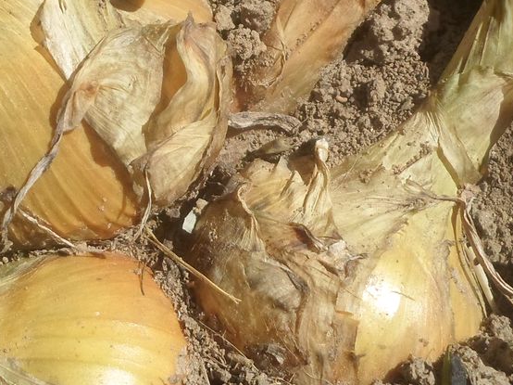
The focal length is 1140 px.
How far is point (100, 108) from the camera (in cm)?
27.4
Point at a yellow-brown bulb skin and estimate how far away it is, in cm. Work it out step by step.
Pixel: (331, 275)
Endpoints: (193, 240), (481, 308)
Size in the image = sqrt((481 - 193)**2 + (308 - 240)**2) = 296 px
Actual size ~ 7.2 cm
Distance from the camera = focal length * actual size / size in the image = 1140 * 7.2 / 296 = 27.7 cm
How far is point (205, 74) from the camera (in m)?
0.278
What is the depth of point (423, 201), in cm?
29.1
